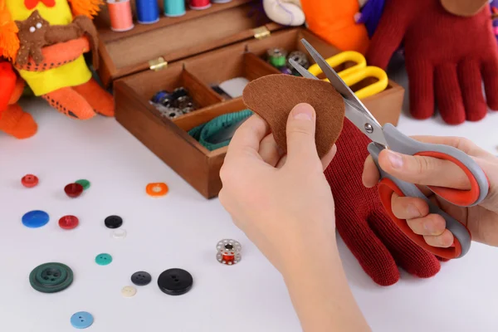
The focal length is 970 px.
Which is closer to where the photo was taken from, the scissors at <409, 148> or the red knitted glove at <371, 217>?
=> The nearer one is the scissors.
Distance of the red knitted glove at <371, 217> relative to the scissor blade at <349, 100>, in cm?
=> 15.0cm or so.
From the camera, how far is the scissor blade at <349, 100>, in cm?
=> The camera is 74.7cm from the scissor blade at <349, 100>.
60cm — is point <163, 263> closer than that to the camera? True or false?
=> false
